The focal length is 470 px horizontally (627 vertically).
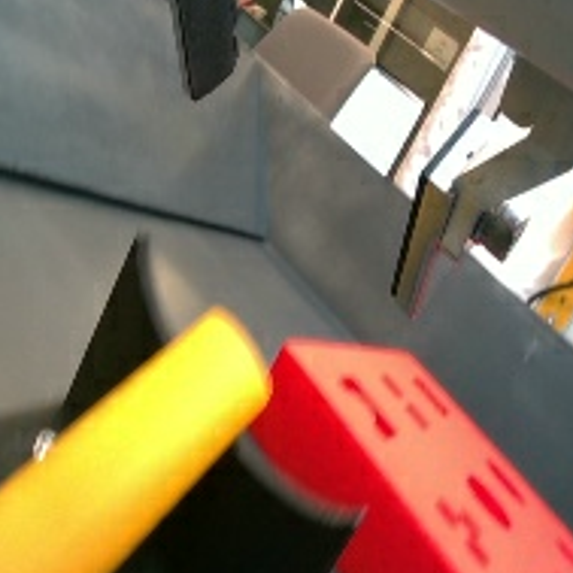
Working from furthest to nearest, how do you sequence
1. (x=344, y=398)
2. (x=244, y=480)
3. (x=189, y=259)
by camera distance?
(x=189, y=259) > (x=344, y=398) > (x=244, y=480)

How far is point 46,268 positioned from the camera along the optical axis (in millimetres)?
281

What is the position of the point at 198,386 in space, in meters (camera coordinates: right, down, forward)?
(-0.028, 0.024, 0.153)

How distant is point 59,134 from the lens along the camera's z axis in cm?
35.7

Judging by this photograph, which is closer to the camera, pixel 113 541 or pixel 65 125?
pixel 113 541

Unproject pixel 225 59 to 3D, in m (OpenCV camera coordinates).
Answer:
(-0.021, -0.060, 0.162)

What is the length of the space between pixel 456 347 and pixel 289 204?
25.0cm

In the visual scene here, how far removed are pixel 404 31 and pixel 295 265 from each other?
11.324 feet

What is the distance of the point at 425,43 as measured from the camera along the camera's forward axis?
3.552 m

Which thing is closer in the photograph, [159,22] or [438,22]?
[159,22]

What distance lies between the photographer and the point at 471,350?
1.791ft

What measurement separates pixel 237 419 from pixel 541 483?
0.459 m

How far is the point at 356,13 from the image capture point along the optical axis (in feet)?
11.691

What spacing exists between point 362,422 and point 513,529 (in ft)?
0.425

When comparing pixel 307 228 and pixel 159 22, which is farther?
pixel 307 228

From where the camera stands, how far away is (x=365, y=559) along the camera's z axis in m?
0.254

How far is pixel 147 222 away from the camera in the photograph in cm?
42.8

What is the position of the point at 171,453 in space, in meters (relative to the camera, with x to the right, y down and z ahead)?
(-0.035, 0.037, 0.143)

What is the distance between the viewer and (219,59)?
6.32 inches

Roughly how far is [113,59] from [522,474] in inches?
20.32

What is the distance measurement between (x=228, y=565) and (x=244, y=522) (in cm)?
1.4

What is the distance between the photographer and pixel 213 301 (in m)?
0.403

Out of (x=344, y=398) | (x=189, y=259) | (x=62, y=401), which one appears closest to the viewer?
(x=62, y=401)
